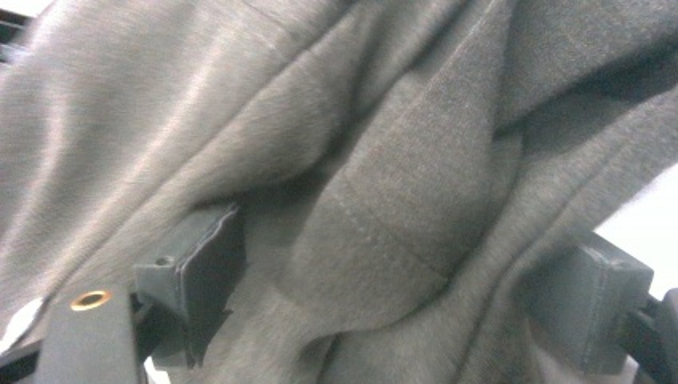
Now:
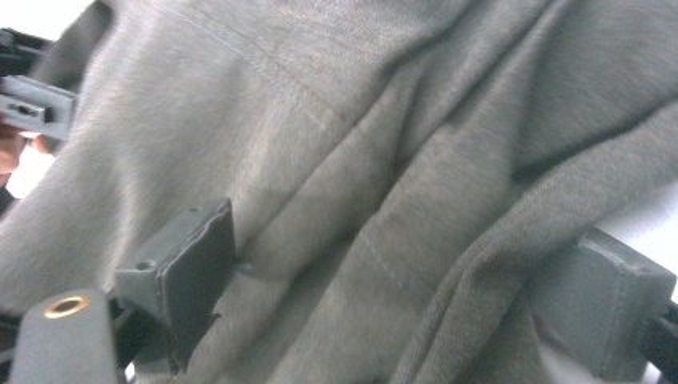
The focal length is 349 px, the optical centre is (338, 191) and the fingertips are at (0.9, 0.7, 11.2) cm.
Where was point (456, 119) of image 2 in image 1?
[424, 67]
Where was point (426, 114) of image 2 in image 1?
[389, 57]
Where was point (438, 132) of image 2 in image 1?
[404, 79]
